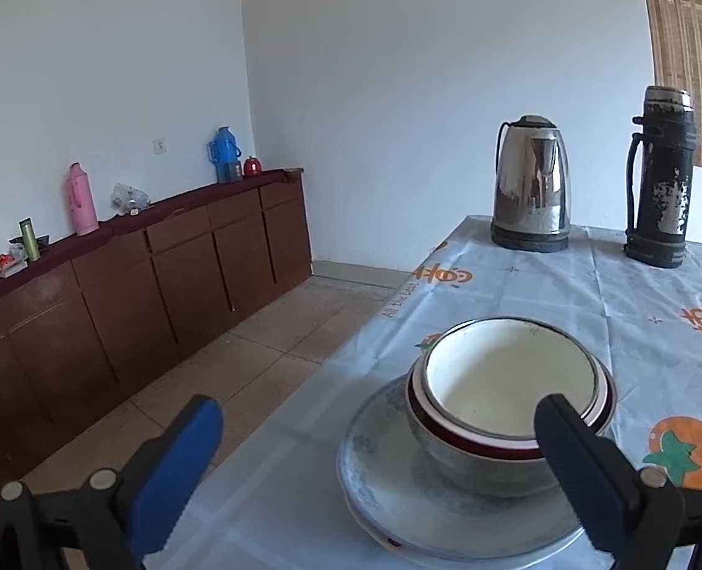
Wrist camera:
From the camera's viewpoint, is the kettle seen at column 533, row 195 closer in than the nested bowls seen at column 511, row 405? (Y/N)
N.
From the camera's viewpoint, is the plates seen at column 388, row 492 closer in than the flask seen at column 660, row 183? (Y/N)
Y.
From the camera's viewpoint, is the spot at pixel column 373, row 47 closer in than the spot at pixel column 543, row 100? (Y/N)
N.
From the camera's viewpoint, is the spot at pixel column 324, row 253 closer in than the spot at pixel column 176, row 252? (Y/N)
N.
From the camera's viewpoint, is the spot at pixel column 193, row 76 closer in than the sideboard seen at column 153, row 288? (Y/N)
N.
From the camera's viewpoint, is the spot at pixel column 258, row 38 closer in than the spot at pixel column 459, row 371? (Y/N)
N.
